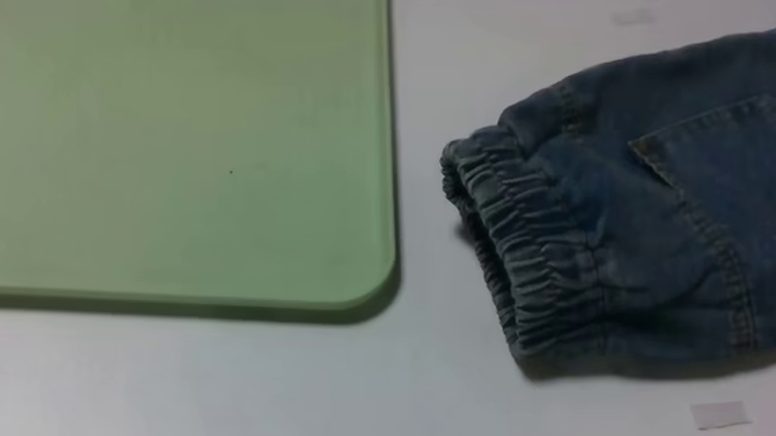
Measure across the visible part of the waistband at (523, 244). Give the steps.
Actual size: about 11.5 cm
Opposite edges: (498, 126), (548, 354)
Size in the image = sqrt((548 - 498)^2 + (354 - 126)^2) = 233 px
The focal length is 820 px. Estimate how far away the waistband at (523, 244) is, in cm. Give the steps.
Depth = focal length * actual size / size in the image = 820 * 11.5 / 233 = 40.5 cm
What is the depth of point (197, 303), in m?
0.401
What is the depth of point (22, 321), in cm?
39.3
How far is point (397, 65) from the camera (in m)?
0.489
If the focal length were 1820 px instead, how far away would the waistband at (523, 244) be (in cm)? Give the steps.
Depth = focal length * actual size / size in the image = 1820 * 11.5 / 233 = 89.8 cm
